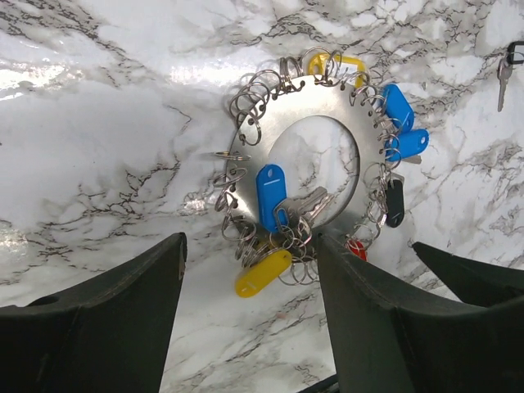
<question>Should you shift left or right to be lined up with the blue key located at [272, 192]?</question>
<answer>right</answer>
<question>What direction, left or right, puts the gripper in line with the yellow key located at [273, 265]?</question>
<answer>right</answer>
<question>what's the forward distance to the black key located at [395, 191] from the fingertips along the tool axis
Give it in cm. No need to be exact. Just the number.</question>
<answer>11</answer>
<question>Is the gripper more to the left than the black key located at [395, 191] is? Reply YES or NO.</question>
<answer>YES</answer>
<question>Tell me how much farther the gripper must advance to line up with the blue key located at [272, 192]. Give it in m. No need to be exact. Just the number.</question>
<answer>0.07</answer>
